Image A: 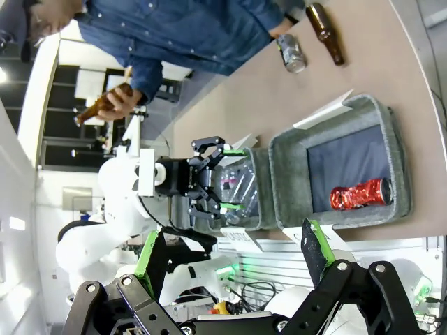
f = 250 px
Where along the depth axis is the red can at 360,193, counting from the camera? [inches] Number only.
17.2
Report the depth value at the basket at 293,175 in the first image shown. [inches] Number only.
23.8
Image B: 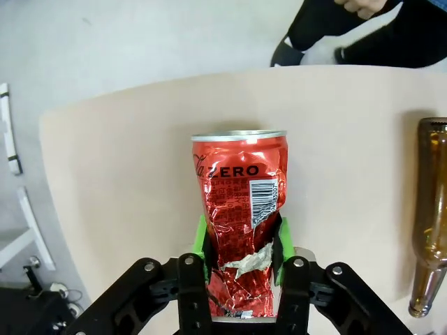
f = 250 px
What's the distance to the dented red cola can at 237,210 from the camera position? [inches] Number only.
4.9
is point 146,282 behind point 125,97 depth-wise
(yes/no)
No.
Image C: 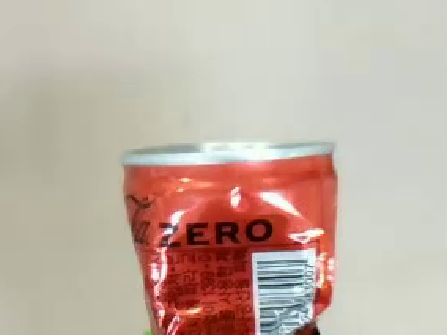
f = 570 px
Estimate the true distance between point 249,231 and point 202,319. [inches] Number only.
0.9
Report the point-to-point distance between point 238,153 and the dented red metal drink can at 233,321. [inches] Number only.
1.5
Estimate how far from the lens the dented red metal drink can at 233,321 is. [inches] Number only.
4.9
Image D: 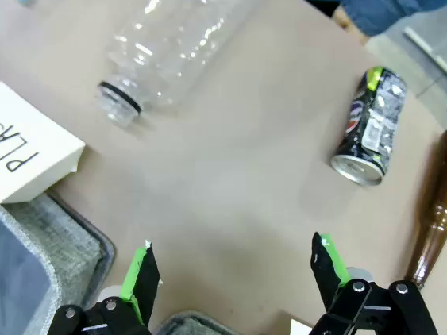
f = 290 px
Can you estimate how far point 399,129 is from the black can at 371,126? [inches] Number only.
3.4
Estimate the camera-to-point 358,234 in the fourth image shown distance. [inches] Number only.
10.4
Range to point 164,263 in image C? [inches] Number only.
4.9
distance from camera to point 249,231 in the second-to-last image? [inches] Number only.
4.8
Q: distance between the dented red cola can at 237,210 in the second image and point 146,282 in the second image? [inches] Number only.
2.2
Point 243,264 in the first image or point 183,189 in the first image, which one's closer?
point 183,189 in the first image
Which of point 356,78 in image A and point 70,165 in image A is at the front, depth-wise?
point 356,78 in image A
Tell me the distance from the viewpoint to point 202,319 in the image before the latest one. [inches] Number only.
4.9
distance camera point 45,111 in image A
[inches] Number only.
182.5
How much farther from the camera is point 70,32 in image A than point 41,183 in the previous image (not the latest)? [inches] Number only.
131.0
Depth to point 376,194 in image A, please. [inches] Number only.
15.8
